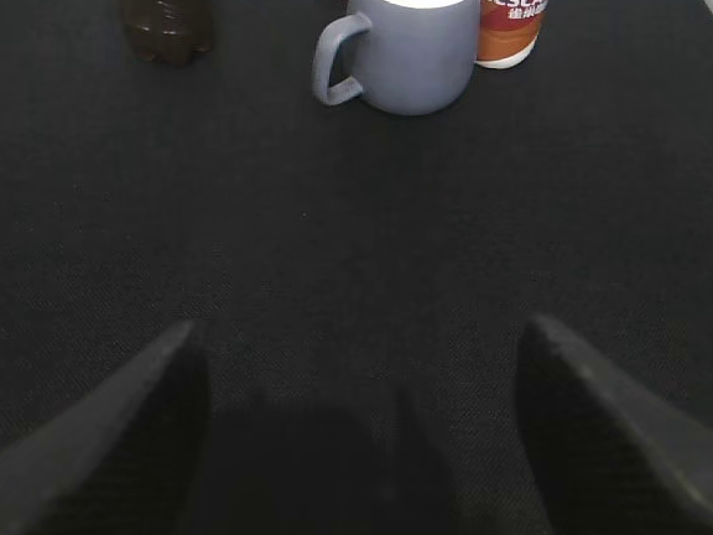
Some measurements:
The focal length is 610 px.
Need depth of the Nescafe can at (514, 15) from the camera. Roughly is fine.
Somewhere near 39 cm.
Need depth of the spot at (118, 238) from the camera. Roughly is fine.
Somewhere near 33 cm.
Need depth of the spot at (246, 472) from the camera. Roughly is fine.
Somewhere near 27 cm.
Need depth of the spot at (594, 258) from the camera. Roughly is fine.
Somewhere near 33 cm.
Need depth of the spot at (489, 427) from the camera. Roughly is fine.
Somewhere near 28 cm.
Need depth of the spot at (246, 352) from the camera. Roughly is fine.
Somewhere near 30 cm.
